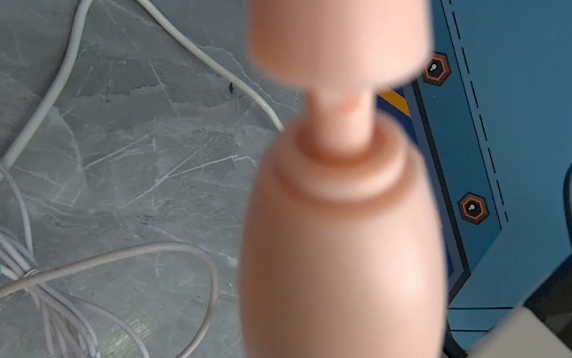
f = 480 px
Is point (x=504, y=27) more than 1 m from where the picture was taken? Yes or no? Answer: no
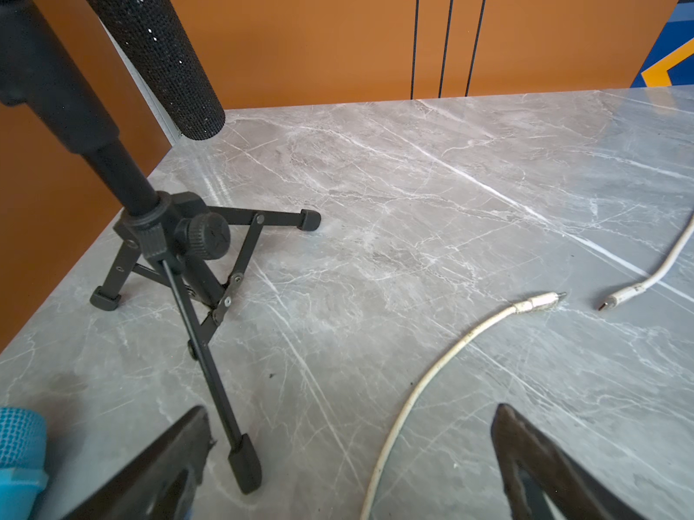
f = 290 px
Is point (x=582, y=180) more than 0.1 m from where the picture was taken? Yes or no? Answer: yes
